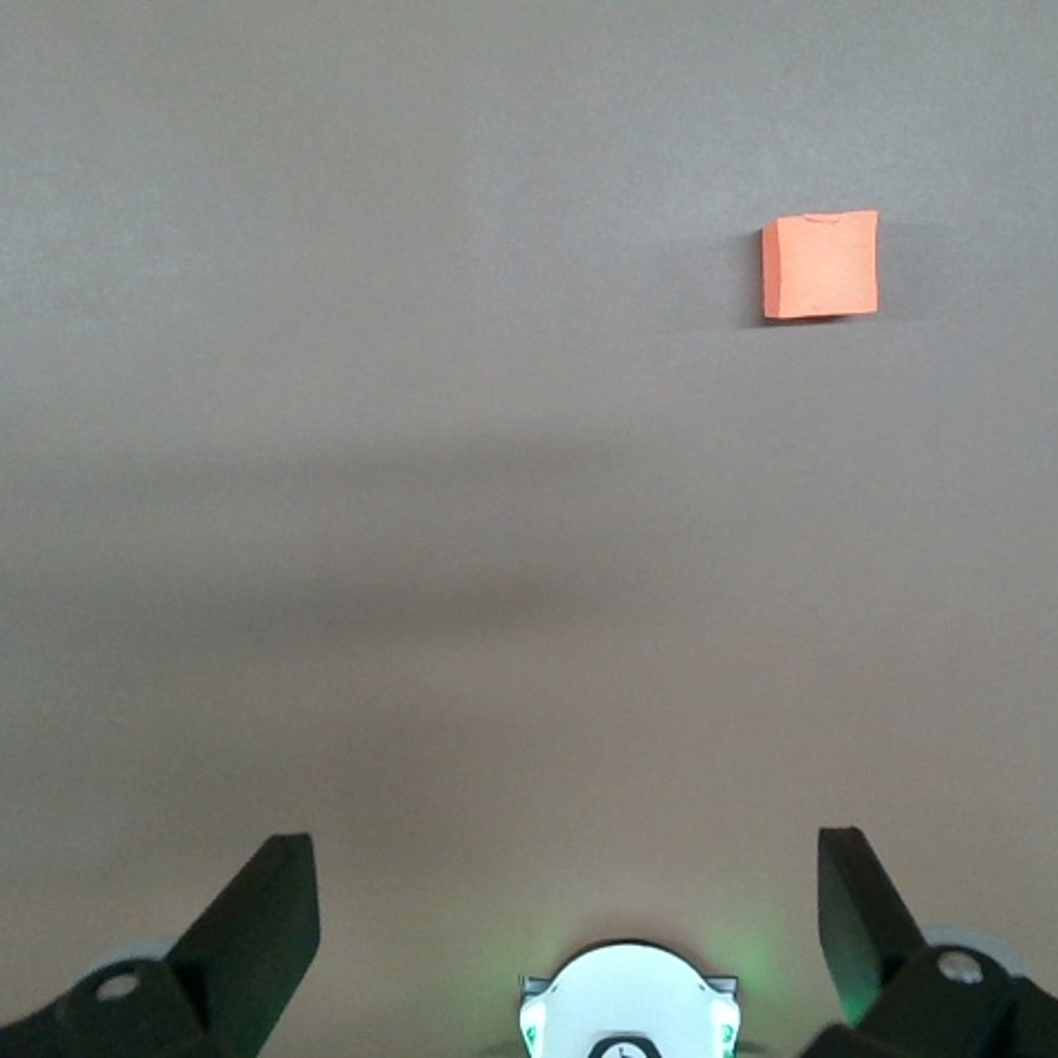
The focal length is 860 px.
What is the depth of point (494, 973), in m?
0.742
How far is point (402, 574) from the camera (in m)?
0.647
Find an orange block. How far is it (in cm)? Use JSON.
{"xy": [818, 265], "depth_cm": 53.8}
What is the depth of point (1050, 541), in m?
0.627
